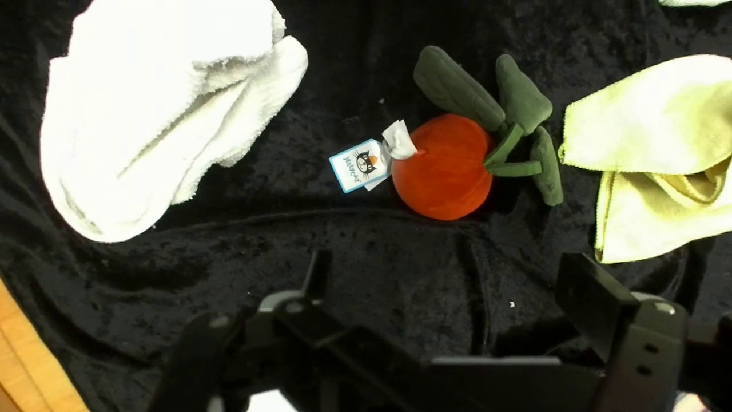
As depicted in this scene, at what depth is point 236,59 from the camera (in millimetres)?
276

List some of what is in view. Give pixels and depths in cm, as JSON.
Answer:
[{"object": "yellow cloth", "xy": [652, 120], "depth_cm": 33.5}, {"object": "white cloth", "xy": [154, 114], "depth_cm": 27.8}]

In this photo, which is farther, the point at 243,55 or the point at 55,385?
the point at 55,385

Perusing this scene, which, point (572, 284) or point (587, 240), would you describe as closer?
point (572, 284)

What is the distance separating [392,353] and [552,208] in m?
0.32

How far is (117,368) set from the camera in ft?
1.10

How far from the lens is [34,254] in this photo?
326 mm

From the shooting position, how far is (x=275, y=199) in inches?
13.56

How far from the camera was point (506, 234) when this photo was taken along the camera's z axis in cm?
36.2

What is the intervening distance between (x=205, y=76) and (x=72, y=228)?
169 millimetres

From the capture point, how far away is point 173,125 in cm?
28.8

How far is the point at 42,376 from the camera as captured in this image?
33.4cm

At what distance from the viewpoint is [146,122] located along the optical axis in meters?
0.28

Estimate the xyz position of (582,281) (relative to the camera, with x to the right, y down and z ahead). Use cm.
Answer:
(7.2, 2.4, 14.2)

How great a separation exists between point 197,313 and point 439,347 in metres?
0.20

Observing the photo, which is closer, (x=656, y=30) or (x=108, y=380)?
(x=108, y=380)

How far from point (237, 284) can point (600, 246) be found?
312mm

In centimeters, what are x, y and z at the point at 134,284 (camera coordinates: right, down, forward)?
(-18.5, 6.1, 33.4)
